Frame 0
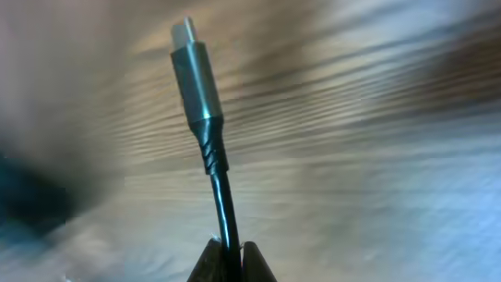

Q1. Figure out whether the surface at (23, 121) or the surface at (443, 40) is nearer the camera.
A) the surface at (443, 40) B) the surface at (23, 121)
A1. A

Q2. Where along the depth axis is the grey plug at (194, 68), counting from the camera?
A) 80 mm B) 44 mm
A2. A

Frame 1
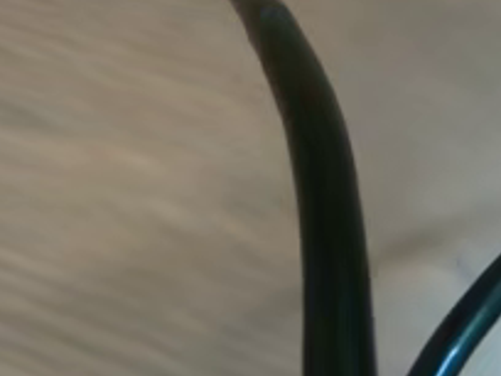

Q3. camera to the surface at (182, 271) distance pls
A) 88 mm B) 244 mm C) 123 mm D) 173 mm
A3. B

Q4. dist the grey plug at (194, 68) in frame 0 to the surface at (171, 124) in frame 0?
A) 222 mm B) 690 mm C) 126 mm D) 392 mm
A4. C

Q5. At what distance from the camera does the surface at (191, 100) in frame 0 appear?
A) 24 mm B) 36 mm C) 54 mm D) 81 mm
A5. D

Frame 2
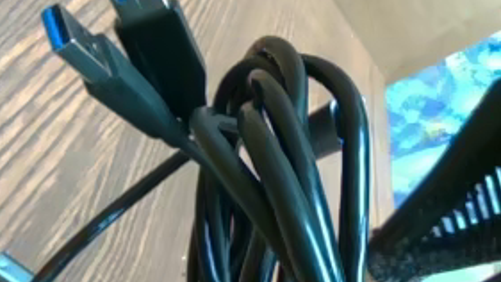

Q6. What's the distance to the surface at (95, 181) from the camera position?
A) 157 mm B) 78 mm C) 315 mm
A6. C

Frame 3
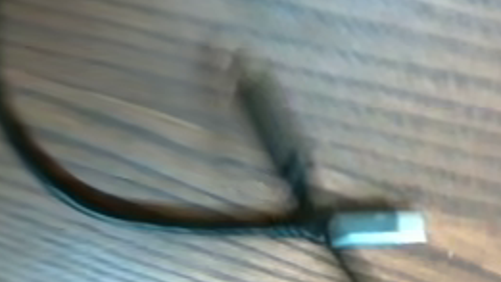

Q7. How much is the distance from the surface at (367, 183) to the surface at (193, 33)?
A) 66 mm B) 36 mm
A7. A

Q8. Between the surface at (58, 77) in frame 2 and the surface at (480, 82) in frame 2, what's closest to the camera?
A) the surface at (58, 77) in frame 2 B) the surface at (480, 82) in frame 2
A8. A

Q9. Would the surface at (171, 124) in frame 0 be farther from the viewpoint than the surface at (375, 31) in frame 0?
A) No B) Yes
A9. B

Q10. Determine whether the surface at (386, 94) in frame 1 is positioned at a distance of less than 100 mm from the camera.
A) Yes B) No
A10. B

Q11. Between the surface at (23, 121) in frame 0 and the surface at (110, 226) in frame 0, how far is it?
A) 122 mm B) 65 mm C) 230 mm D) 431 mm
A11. C

